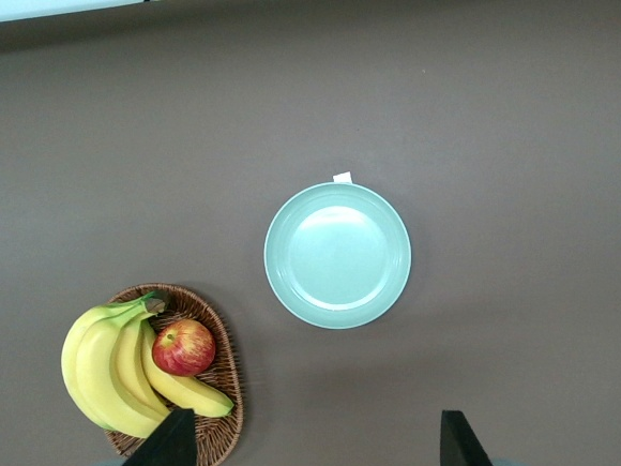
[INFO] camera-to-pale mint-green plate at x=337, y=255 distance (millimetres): 576
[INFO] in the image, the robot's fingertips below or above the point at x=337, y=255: below
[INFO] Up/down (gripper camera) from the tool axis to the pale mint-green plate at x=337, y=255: up
